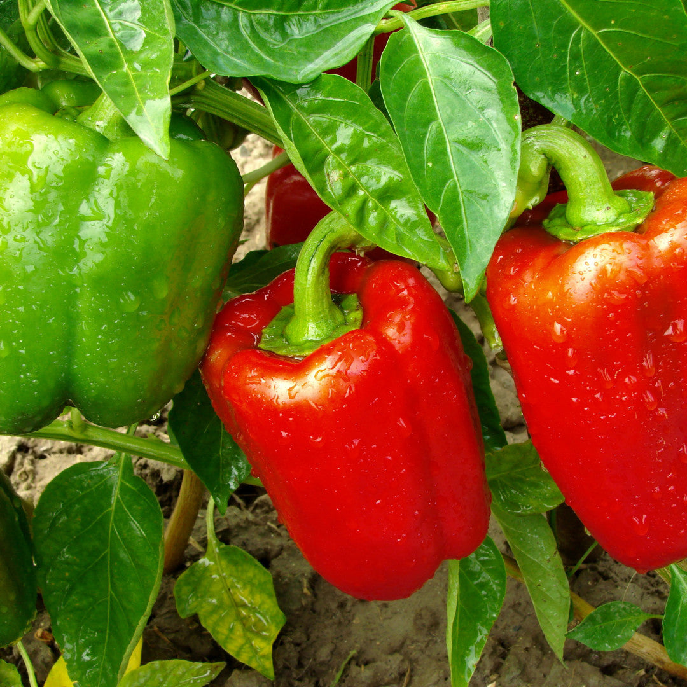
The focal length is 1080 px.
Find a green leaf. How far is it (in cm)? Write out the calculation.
Location: (456, 135)
Endpoints: (429, 29), (477, 291)
Span in pixels = √((477 - 429)² + (291 - 29)²) = 266 px
True span ≈ 7.0 cm
Depth = focal length · true span / span in pixels = 1080 · 7.0 / 266 = 28.4 cm
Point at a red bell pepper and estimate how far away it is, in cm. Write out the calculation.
Location: (360, 427)
Endpoints: (291, 271), (423, 581)
Span in pixels = √((423 - 291)² + (581 - 271)²) = 337 px
True span ≈ 10.6 cm
Depth = focal length · true span / span in pixels = 1080 · 10.6 / 337 = 34.0 cm
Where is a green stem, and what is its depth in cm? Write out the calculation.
Location: (111, 440)
Endpoints: (22, 435), (189, 466)
Span in pixels = √((189 - 22)² + (466 - 435)²) = 170 px
True span ≈ 6.8 cm
Depth = focal length · true span / span in pixels = 1080 · 6.8 / 170 = 43.2 cm
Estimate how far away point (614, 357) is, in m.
0.311
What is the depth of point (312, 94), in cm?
30.6
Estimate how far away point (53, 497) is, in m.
0.417
